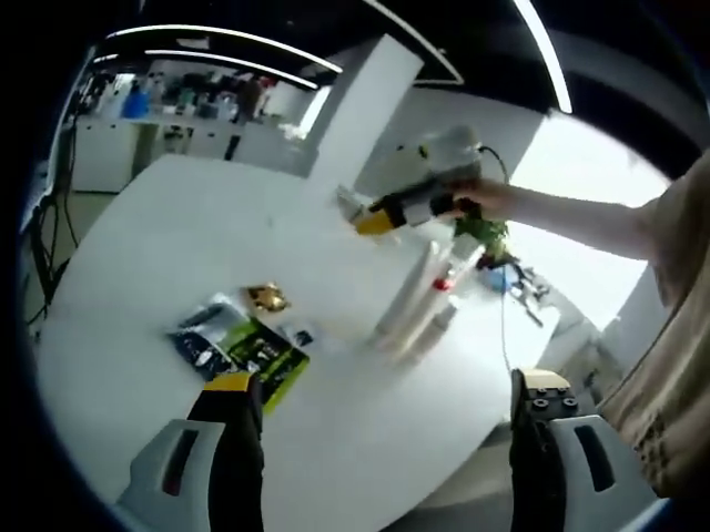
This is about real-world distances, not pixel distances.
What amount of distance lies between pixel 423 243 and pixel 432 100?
2.899m

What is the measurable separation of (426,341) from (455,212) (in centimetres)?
19.7

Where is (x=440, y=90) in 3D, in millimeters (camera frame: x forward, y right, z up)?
(2520, 891, 2601)

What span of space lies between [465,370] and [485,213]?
0.927 feet

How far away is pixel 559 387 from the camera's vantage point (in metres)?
0.072

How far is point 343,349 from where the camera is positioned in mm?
314

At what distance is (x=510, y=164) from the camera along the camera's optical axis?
2.090 meters

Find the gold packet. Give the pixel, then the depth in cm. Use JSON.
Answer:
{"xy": [267, 296], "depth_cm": 32.5}

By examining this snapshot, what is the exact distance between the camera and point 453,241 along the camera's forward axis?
3.557 feet

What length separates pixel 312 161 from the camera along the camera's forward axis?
112.1 cm

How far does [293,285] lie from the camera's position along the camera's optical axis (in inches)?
14.80

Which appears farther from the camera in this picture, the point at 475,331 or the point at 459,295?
the point at 459,295

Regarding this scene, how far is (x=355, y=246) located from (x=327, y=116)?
243.8 centimetres

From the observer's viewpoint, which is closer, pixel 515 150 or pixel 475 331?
pixel 475 331

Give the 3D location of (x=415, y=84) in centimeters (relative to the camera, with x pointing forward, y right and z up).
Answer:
(277.7, 57.9, 294.0)

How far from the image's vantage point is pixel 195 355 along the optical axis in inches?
7.38

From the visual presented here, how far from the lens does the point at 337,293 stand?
16.53 inches

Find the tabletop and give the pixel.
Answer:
(166,244)

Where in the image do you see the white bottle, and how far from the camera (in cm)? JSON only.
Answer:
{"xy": [350, 202], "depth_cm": 29.6}

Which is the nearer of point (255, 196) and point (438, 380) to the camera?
point (438, 380)
